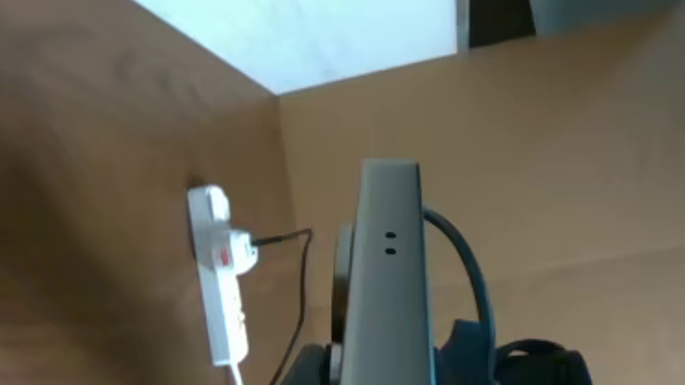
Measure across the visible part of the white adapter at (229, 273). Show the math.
True size ≈ 20.8 cm
Opposite edges: (215, 186), (243, 359)
Size in the image = √((243 - 215)² + (359 - 186)²) = 175 px
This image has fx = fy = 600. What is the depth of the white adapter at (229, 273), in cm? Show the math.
Distance = focal length · true size / size in the image = 600 · 20.8 / 175 = 71.3 cm
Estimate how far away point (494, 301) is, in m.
1.03
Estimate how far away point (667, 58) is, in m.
1.02
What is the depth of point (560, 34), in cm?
106.0
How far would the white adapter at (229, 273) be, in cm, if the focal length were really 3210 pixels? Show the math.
Distance = focal length · true size / size in the image = 3210 · 20.8 / 175 = 381.5 cm
